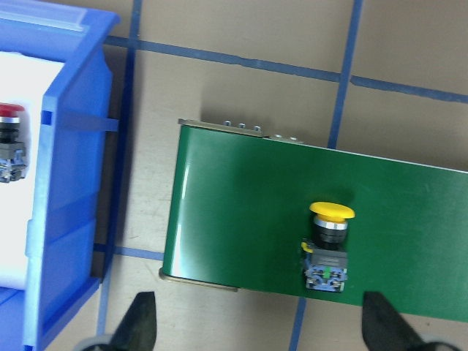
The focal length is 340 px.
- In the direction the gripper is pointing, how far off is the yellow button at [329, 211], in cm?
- 15.4 cm
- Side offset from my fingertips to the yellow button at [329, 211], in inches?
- 2.8 in to the right
